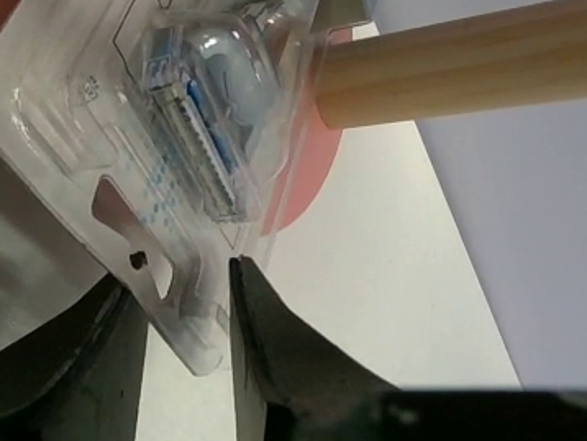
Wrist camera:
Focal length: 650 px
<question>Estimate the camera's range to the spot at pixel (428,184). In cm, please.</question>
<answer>47.3 cm</answer>
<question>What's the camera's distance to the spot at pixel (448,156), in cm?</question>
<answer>48.7 cm</answer>
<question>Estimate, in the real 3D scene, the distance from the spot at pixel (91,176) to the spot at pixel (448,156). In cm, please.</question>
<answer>40.7 cm</answer>
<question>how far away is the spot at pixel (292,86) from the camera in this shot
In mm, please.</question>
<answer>173 mm</answer>
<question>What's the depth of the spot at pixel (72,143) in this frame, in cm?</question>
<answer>10.5 cm</answer>
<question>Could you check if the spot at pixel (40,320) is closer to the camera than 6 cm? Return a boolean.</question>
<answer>false</answer>
